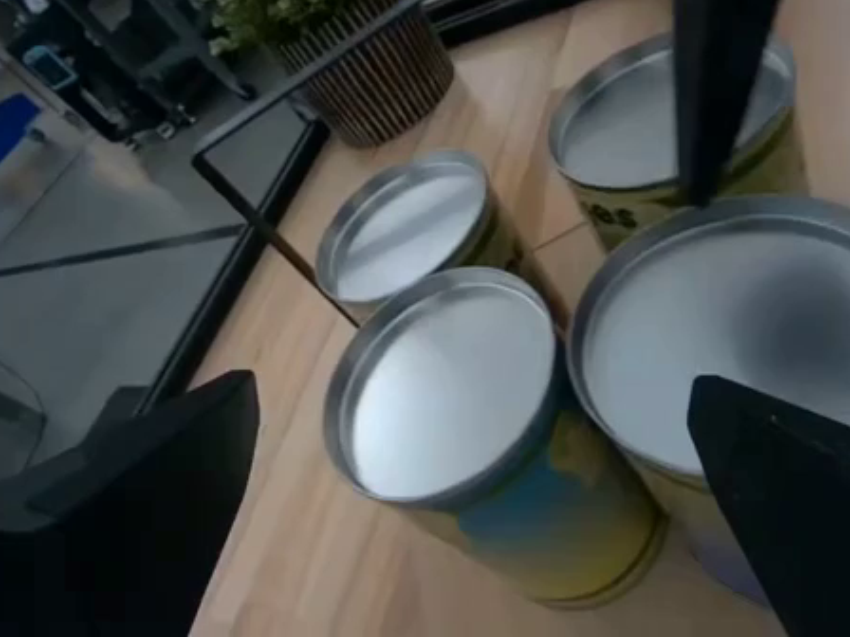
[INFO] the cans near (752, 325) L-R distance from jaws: 0.05 m to the right.
